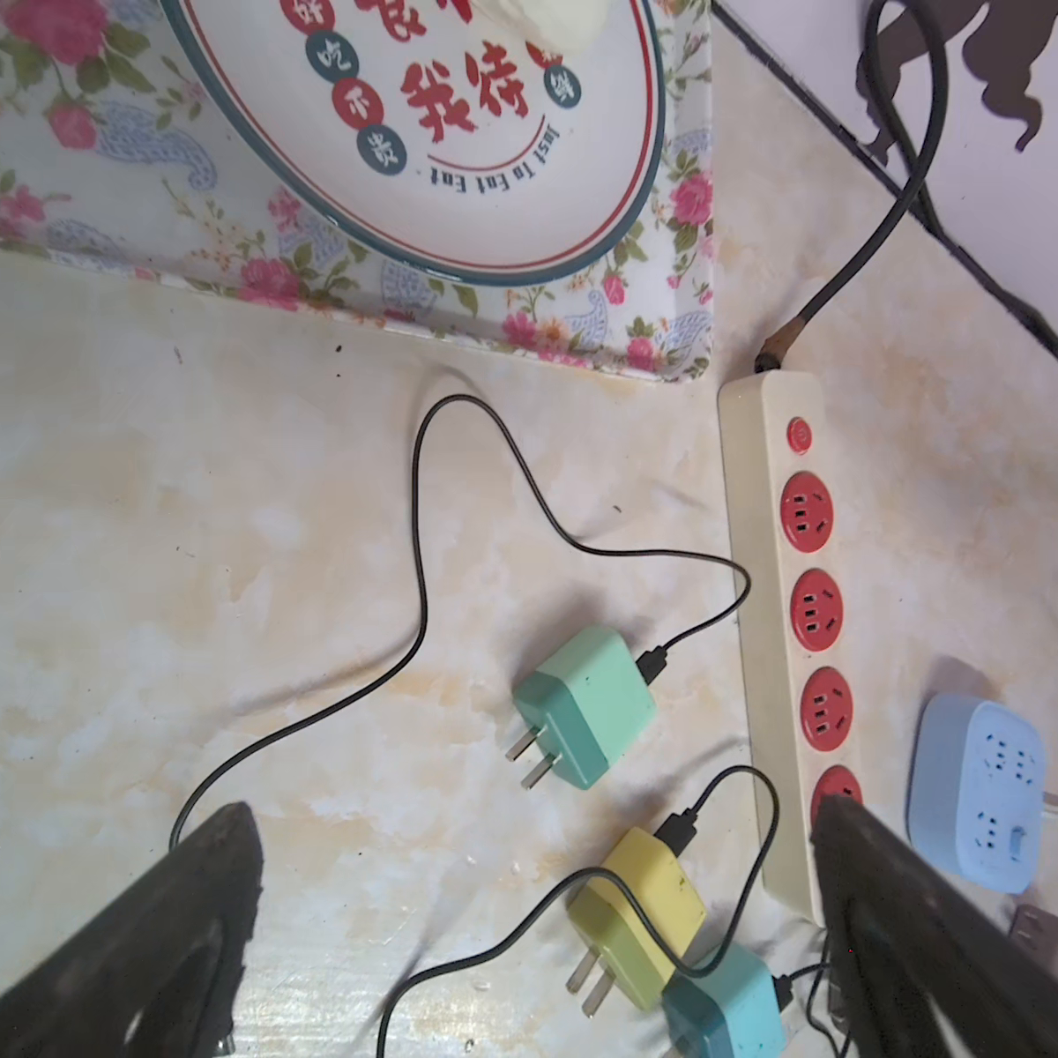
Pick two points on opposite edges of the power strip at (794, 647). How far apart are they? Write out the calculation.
True size ≈ 4.5 cm
Opposite edges: (742, 652), (838, 643)
Size in pixels = √((838 - 742)² + (652 - 643)²) = 96 px
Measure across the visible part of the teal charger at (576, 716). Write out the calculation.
True size ≈ 4.5 cm
Opposite edges: (537, 670), (615, 761)
Size in pixels = √((615 - 537)² + (761 - 670)²) = 120 px
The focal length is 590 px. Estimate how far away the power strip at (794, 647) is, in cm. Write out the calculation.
Distance from the camera = focal length × true size / size in pixels = 590 × 4.5 / 96 = 27.7 cm
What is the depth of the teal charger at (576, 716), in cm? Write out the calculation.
Distance from the camera = focal length × true size / size in pixels = 590 × 4.5 / 120 = 22.1 cm
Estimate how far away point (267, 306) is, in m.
0.194
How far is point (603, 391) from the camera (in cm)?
27.4
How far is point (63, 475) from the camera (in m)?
0.177
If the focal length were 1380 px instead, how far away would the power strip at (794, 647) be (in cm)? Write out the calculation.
Distance from the camera = focal length × true size / size in pixels = 1380 × 4.5 / 96 = 64.7 cm
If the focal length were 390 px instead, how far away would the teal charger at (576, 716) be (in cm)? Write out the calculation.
Distance from the camera = focal length × true size / size in pixels = 390 × 4.5 / 120 = 14.6 cm
